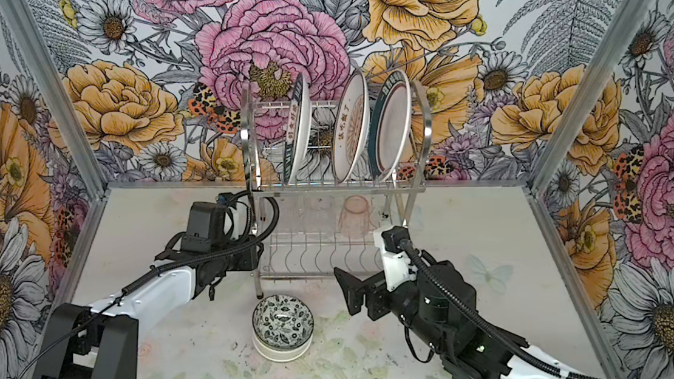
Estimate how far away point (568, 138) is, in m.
1.150
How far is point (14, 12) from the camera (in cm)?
89.4
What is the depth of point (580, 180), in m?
1.116
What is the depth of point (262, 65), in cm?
102.7
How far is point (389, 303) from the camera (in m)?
0.686
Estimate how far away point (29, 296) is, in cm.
96.7
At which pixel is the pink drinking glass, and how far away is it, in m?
(353, 217), 1.026 m
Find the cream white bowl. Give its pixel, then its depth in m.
(293, 353), 0.854 m
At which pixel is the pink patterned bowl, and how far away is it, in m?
(281, 320), 0.924 m
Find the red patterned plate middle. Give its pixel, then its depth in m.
(347, 121), 0.902 m
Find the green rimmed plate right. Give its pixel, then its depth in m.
(392, 120), 0.906 m
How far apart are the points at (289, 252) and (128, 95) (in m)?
0.528
